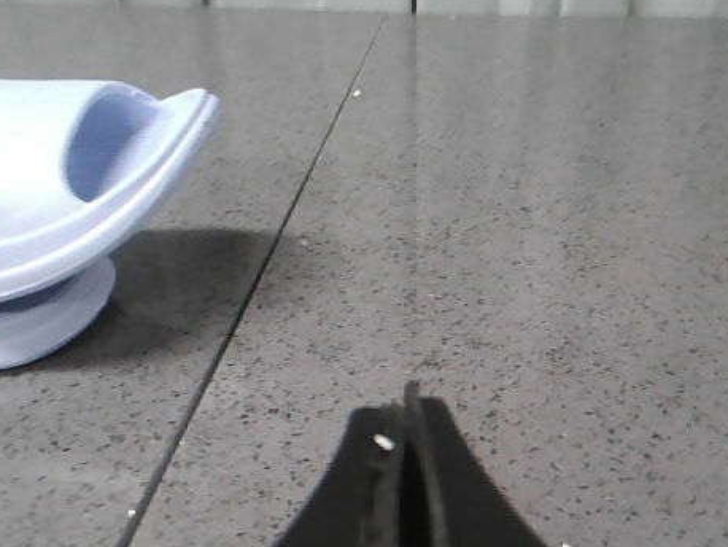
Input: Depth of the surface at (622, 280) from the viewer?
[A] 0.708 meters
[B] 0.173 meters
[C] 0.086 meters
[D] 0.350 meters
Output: [D]
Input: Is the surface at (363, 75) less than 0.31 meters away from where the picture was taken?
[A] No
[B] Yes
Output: [A]
